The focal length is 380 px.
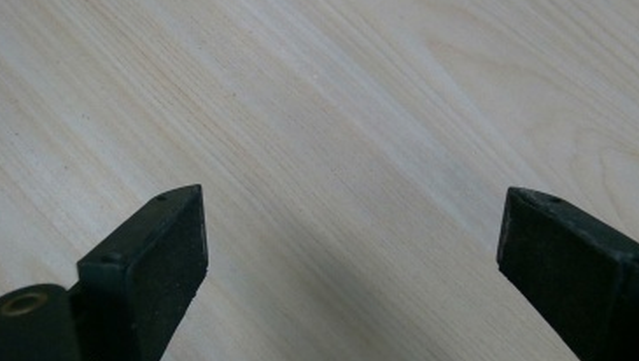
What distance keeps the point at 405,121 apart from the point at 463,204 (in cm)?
4.1

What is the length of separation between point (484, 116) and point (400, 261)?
0.072 metres

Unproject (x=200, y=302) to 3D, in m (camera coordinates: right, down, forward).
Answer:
(-0.043, 0.044, 0.138)

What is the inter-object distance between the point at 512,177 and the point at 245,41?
0.125 m

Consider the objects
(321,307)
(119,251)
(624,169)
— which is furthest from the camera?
(624,169)

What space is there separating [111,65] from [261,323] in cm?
11.9

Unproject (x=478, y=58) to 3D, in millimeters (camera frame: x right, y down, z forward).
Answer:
(70, -53, 167)

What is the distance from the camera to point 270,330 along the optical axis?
13.8cm

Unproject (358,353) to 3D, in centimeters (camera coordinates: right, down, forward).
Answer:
(1.4, 6.3, 13.8)

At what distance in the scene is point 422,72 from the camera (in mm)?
163

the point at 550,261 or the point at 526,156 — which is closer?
the point at 550,261

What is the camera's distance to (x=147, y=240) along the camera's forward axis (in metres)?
0.070

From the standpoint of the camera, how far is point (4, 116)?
0.147 metres

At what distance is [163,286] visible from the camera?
7.5 cm

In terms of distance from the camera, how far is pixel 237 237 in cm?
14.4

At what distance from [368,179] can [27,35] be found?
15.1cm

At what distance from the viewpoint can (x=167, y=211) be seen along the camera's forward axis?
8.0 centimetres

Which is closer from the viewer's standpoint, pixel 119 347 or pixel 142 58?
pixel 119 347

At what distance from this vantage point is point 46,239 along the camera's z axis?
13.9 centimetres

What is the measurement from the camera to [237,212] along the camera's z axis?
14.6 cm

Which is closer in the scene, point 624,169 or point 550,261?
point 550,261

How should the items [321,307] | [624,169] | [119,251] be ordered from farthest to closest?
[624,169]
[321,307]
[119,251]

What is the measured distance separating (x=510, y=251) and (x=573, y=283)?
20 mm
